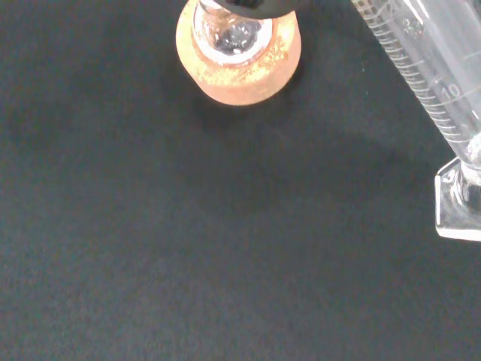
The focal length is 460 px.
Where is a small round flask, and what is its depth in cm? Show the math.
Pixel: (241, 59)
Endpoints: (176, 45), (297, 63)
Apparent size = sqrt((297 - 176)^2 + (63 - 45)^2) = 122 px
Physical size ≈ 7.9 cm
Depth = focal length * physical size / apparent size = 460 * 7.9 / 122 = 29.8 cm
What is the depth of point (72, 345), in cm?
30.2
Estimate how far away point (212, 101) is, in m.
0.318
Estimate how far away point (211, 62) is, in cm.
28.7
